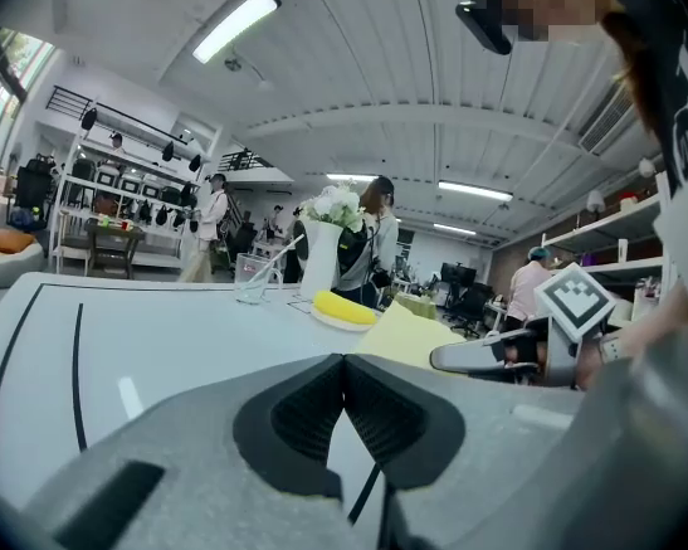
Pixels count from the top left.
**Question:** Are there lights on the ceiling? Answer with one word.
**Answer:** Yes

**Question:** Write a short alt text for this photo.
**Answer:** A gripper's view across a white table in a busy, open workspace with people in the background.

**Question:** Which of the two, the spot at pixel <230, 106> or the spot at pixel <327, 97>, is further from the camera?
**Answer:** I think the spot at pixel <230, 106>.

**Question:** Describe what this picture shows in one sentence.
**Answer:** A gripper with dark jaws points over a white table holding a vase of white flowers, a clear cup and a yellow item on a plate, with people and shelves in the large room behind.

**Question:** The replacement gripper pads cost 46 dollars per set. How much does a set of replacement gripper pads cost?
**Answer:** A set of replacement gripper pads costs 46 dollars.

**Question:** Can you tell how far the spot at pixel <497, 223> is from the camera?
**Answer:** 4.09 m.

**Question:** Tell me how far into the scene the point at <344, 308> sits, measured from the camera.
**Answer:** Looks like 0.46 m.

